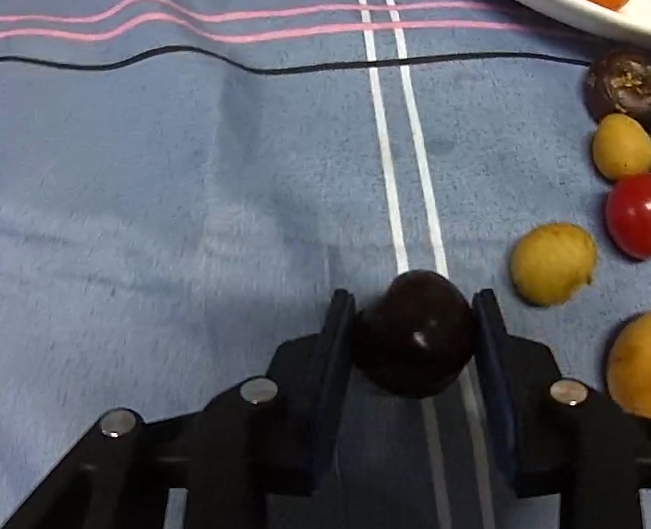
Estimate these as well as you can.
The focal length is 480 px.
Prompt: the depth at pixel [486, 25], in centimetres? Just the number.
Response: 19.1

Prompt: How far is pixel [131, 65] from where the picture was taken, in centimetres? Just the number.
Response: 18.1

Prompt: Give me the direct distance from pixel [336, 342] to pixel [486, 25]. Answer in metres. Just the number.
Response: 0.169

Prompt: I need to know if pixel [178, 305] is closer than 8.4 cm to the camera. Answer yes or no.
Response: no

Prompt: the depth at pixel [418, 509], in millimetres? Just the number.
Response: 130

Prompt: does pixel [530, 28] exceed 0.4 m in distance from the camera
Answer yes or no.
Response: no

